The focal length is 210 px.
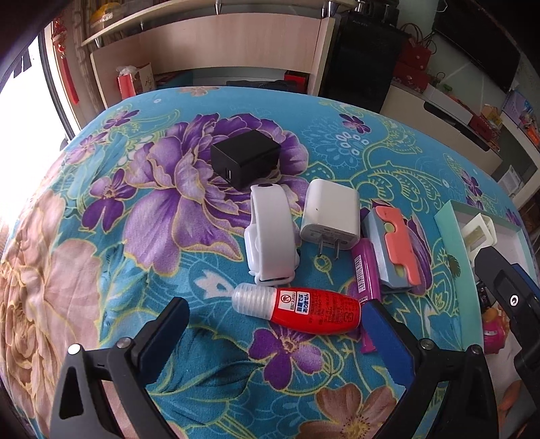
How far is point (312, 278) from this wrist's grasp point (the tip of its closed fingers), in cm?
2.8

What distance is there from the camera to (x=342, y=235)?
13.6 cm

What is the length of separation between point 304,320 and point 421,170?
0.815ft

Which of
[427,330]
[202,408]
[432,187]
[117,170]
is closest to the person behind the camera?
[202,408]

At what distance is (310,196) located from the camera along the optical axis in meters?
0.14

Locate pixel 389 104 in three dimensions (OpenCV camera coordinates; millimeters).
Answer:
(683, -785, 893)

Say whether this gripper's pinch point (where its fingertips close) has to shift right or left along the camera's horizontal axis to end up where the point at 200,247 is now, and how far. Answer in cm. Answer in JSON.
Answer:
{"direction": "left", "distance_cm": 5.1}

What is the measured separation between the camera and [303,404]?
0.09 metres

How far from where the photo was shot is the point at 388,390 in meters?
0.10

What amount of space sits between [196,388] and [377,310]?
0.11 meters

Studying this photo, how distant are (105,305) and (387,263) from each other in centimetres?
20.3

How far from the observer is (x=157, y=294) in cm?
11.6

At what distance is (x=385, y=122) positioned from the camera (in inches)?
10.06

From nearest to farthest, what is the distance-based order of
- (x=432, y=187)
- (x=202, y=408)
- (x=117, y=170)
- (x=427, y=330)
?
(x=202, y=408), (x=427, y=330), (x=117, y=170), (x=432, y=187)

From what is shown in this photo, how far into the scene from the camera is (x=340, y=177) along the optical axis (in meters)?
0.19

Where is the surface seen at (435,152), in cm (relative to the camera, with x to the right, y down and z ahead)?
(26.9, -14.3, 24.5)

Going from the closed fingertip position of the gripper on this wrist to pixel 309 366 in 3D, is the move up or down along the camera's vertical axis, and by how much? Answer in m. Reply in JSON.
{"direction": "down", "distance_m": 0.042}

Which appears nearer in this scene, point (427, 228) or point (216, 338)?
point (216, 338)

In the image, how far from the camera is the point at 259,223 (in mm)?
103

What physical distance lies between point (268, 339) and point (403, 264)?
0.351 feet

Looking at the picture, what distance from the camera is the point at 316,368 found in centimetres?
10.5

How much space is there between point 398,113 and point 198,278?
1.38 m

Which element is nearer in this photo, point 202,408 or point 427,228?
point 202,408

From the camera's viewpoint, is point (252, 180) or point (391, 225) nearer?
point (391, 225)

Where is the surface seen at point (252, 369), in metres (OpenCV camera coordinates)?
(-0.013, 0.076, 0.102)

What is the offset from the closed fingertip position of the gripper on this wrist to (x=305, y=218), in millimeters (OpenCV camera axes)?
(21, -47, 5)

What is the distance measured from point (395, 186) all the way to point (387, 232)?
8.3 centimetres
